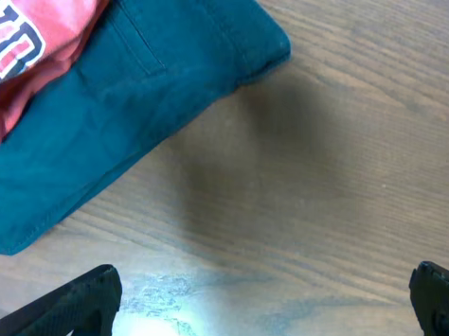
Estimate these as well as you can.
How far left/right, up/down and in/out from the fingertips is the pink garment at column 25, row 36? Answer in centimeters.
left: 13.2 centimetres, up: 6.5 centimetres and forward: 11.1 centimetres
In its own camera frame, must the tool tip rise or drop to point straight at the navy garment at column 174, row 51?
up
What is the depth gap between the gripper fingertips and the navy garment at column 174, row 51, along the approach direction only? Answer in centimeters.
16.3 centimetres
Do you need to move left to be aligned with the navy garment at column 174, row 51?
yes
